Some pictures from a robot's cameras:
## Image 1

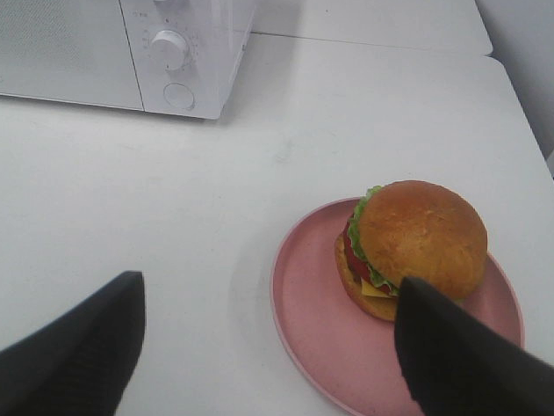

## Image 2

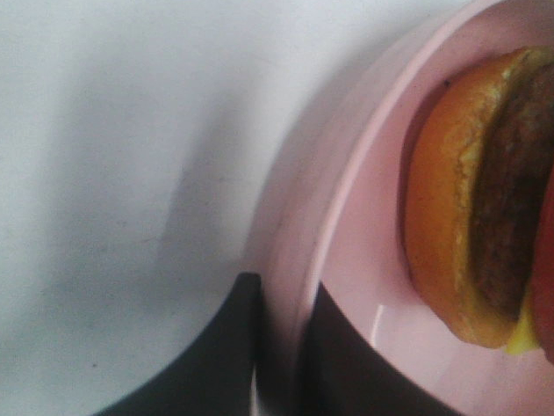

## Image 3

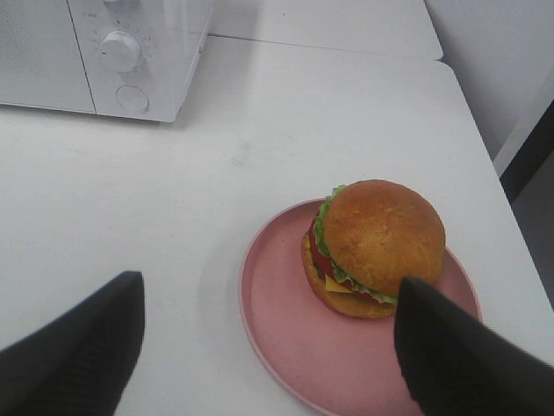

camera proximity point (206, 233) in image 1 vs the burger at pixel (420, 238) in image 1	burger at pixel (420, 238) in image 1
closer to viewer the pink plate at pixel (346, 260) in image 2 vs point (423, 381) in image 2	point (423, 381) in image 2
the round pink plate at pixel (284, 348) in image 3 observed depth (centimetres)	35.5
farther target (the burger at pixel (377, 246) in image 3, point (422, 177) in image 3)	point (422, 177) in image 3
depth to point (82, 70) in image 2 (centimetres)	9.9
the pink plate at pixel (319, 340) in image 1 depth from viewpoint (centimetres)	35.6
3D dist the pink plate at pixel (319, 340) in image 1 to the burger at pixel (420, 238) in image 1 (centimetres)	11.5
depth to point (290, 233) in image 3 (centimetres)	42.4
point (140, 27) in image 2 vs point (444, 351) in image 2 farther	point (444, 351) in image 2
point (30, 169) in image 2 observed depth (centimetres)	9.6
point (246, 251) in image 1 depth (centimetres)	41.4
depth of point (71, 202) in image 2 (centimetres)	10.1
